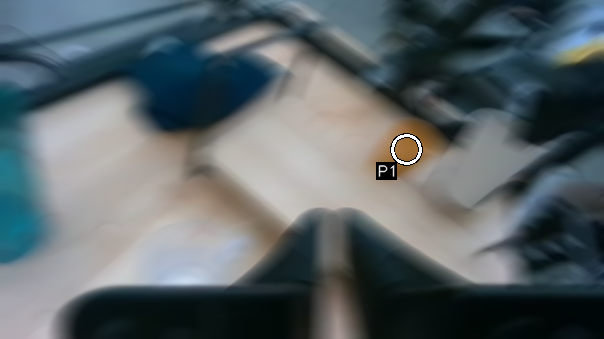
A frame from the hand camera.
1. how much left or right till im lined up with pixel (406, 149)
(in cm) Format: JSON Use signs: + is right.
{"right_cm": 14.5}
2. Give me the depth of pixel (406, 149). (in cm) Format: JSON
{"value_cm": 46.8}
